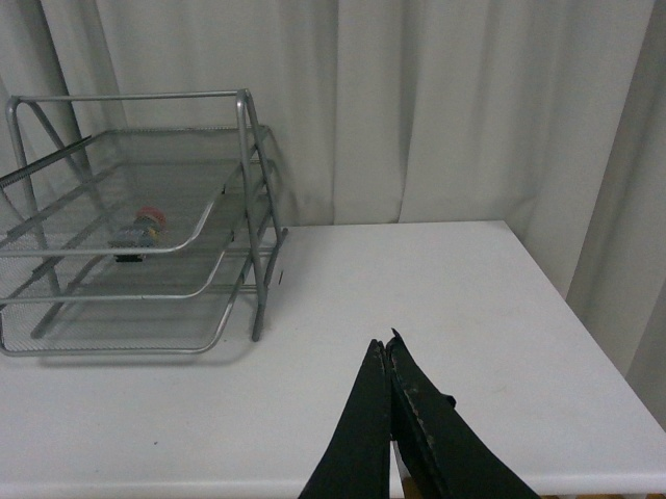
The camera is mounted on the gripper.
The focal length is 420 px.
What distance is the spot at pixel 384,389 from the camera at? About 7.9 centimeters.
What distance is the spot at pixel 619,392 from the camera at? About 41.8 centimeters.
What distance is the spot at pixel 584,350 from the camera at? About 46.9 centimeters.
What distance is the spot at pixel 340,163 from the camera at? About 66.5 centimeters.
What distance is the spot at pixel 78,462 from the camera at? About 37.1 centimeters.
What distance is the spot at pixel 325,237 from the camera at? About 70.0 centimeters.
